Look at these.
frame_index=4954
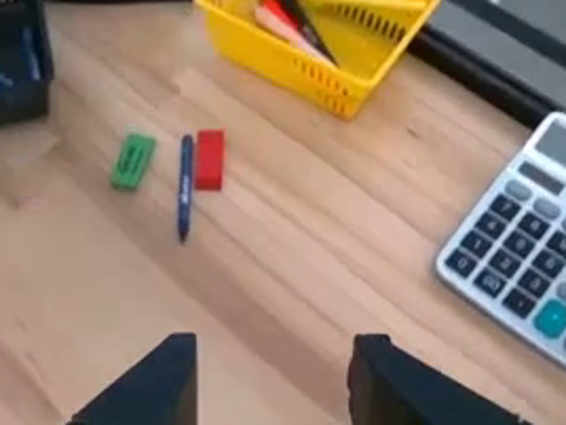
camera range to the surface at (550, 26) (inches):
70.1
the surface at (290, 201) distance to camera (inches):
19.4
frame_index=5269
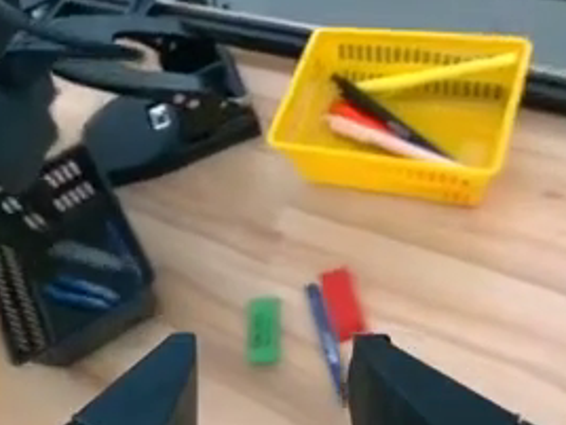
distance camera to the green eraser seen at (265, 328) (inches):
18.0
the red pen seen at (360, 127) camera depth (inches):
20.3
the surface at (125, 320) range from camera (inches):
18.5
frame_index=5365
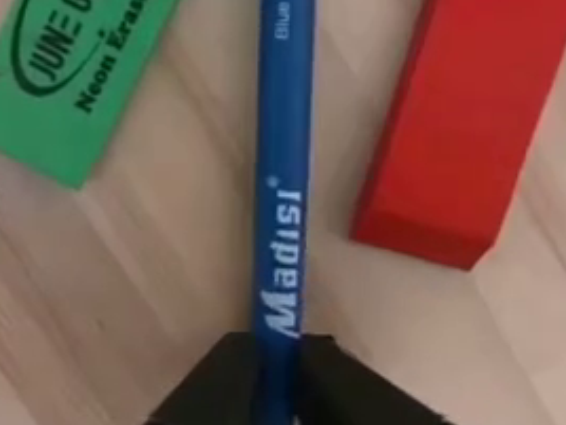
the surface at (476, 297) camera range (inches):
4.5
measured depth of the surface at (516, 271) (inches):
4.5
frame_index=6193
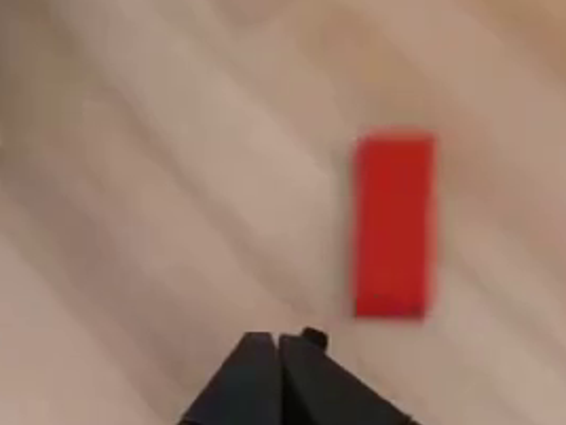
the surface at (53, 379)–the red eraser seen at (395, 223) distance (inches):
4.1
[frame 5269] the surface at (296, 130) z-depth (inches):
20.0
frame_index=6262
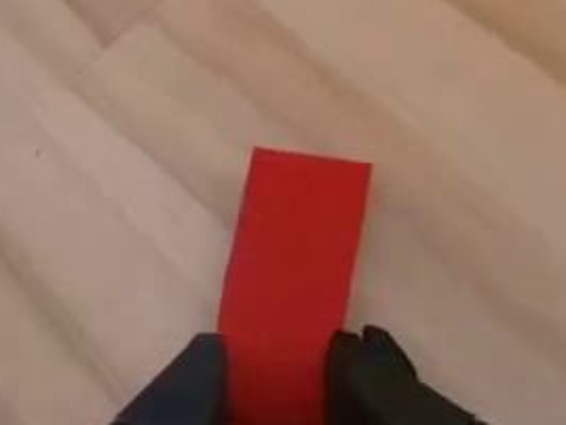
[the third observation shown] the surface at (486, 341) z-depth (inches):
4.5
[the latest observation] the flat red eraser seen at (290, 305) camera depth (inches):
4.3
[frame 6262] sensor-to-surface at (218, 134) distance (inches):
4.8
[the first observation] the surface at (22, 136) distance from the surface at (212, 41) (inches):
6.5
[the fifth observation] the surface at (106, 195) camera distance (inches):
4.7
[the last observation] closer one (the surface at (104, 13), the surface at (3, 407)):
surface at (3, 407)
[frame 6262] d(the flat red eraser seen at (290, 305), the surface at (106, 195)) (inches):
1.5
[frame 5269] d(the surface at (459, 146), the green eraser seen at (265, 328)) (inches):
7.4
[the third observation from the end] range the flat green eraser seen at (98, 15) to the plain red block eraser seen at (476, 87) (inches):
2.2
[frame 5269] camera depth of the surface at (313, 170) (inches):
19.4
